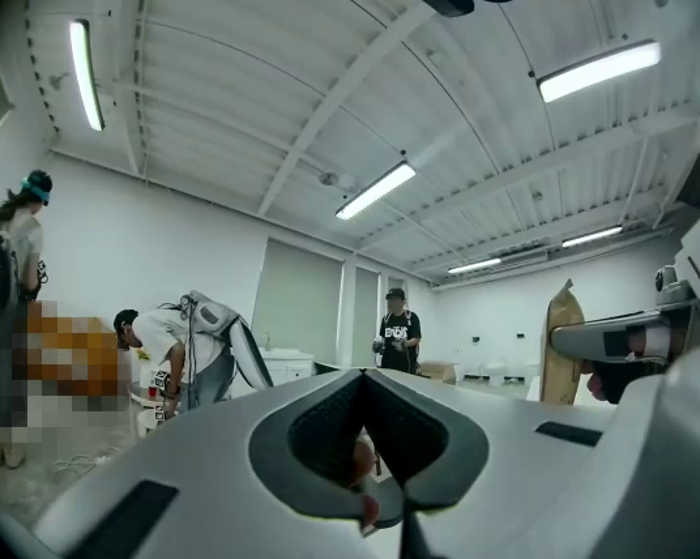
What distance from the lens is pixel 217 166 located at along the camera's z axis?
6.613ft

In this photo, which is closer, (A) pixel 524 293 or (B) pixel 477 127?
(B) pixel 477 127

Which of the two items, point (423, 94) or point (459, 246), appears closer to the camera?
point (423, 94)

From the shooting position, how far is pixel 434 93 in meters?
1.110

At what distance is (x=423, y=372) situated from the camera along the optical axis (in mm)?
2982

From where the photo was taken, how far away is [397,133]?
155.2 cm

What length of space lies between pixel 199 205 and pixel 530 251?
5.942m

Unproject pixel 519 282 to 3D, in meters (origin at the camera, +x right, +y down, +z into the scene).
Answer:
(3.904, 0.107, 3.648)

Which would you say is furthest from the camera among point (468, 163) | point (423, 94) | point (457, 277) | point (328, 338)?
point (457, 277)

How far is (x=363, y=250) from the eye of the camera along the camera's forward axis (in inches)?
146.35

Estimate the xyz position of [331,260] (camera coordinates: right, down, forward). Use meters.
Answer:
(-0.366, -0.362, 3.756)

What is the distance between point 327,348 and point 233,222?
2548 mm

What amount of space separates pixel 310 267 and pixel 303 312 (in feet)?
2.643

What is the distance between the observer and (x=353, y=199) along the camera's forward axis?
7.005 feet

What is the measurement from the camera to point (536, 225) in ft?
8.235

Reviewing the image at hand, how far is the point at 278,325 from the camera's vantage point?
2.942 m

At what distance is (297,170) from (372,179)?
0.913 metres

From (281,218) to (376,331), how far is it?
2.889 m

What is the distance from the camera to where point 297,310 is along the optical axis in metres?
3.179

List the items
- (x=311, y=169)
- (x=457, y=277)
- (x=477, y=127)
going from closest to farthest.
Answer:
(x=477, y=127) < (x=311, y=169) < (x=457, y=277)

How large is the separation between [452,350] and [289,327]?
4.249 meters

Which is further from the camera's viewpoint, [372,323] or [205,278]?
[372,323]

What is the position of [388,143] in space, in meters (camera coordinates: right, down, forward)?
(0.361, -1.346, 1.667)
